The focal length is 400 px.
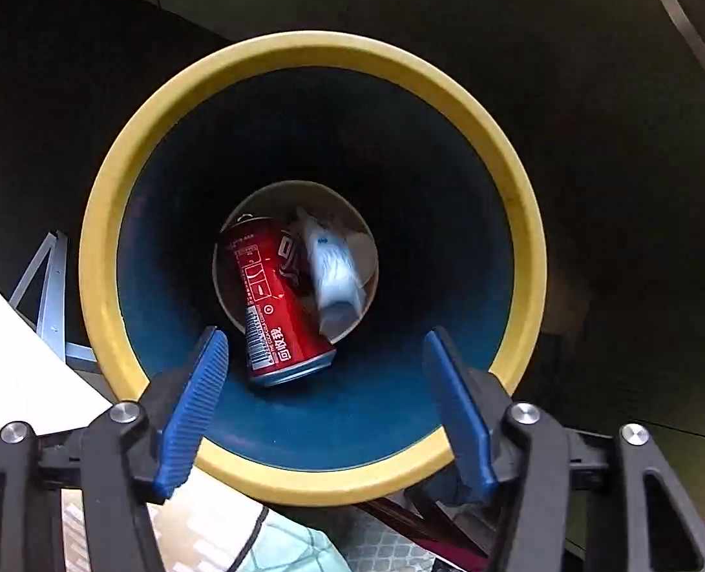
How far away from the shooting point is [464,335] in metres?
0.219

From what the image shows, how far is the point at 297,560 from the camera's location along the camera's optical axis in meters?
0.124

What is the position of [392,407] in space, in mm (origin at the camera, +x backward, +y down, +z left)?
(-212, 67, -22)

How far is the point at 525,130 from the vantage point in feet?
1.830

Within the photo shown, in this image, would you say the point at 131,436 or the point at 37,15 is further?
the point at 37,15

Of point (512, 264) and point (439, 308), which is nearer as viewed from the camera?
point (512, 264)

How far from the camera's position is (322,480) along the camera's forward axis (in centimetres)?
16.3

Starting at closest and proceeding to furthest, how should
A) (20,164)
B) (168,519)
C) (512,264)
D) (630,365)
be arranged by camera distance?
1. (168,519)
2. (512,264)
3. (20,164)
4. (630,365)

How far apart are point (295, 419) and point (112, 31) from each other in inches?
36.30

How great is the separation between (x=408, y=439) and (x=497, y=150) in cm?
15.3

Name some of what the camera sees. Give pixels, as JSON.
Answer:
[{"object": "white-and-blue snack wrapper", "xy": [333, 273]}, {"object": "red soda can", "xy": [273, 305]}]

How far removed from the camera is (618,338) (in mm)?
872

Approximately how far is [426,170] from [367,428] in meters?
0.150

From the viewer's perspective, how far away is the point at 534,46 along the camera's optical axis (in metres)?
0.388

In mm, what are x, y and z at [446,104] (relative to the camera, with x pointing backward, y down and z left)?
(-183, -91, -49)

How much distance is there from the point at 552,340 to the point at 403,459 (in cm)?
98.5

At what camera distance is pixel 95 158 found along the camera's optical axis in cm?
65.9

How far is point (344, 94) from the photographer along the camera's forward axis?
0.191 m
